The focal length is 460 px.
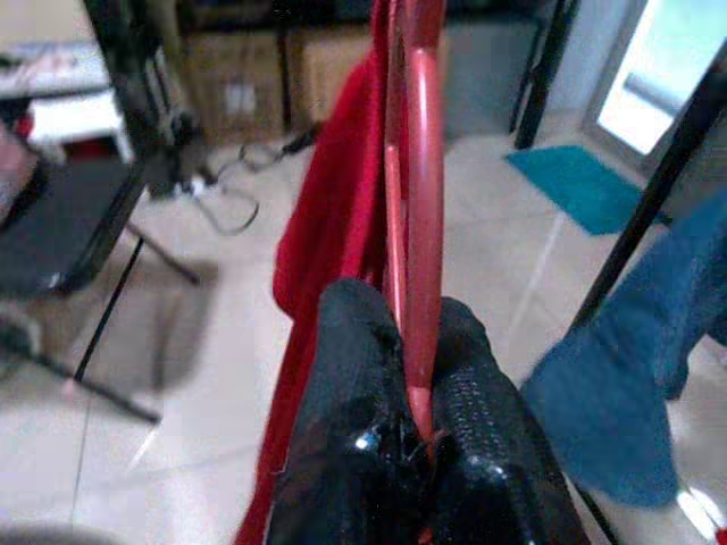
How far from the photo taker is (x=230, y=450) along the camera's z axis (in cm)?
87.2

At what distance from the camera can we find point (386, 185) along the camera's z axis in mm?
125

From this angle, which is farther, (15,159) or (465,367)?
(15,159)

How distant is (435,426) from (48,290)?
2.678 ft

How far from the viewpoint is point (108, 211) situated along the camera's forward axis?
2.660 ft

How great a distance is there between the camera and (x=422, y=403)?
64 millimetres

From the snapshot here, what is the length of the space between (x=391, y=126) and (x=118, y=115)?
1394 mm

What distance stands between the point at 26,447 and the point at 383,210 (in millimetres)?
1060

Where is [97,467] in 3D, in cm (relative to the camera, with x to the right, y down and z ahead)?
(-50.4, 37.4, 85.6)

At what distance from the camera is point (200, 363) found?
100.6 cm

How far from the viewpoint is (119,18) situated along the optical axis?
1103 mm

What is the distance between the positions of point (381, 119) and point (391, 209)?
36 millimetres

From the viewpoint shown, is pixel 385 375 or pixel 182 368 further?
pixel 182 368

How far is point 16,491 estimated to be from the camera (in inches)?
32.56

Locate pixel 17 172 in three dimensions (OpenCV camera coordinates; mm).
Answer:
(-615, -170, 806)

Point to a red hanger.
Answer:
[420, 227]

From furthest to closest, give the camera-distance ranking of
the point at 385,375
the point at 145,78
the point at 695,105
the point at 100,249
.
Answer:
the point at 145,78, the point at 100,249, the point at 695,105, the point at 385,375

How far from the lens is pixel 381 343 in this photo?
0.066 metres
